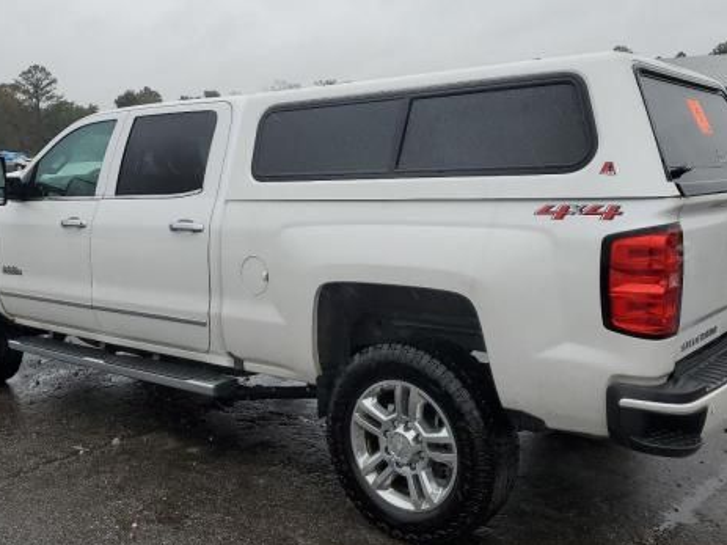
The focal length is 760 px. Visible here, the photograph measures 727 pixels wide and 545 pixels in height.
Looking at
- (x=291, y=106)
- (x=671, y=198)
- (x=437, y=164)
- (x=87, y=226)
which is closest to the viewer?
(x=671, y=198)

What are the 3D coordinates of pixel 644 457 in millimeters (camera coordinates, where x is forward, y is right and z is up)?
(4256, 1566, -1032)

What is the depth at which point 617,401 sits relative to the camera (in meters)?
2.67

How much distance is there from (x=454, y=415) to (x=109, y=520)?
1.74 m

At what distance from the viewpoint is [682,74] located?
11.2 feet

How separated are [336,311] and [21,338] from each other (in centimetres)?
279

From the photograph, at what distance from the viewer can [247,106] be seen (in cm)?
393

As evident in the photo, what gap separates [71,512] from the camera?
11.9ft

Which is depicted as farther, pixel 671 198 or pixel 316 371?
pixel 316 371

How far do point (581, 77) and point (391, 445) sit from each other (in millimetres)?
1703

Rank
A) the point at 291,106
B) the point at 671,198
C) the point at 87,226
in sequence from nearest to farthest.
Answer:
the point at 671,198 < the point at 291,106 < the point at 87,226

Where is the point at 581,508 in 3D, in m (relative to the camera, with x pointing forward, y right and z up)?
(3.66, 1.05, -1.13)

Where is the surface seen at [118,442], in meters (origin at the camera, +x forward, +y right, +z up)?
(4.54, -1.47, -1.01)

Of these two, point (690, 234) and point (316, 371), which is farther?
point (316, 371)

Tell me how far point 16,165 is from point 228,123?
3.01 metres

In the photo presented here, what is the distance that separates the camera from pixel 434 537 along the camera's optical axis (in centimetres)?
320

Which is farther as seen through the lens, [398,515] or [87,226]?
[87,226]

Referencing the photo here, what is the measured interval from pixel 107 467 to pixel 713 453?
133 inches

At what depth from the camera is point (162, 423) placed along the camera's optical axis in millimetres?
4869

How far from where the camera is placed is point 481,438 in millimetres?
3020

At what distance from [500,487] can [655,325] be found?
0.94 m

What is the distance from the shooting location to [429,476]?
325cm

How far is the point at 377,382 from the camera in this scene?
3.32 m
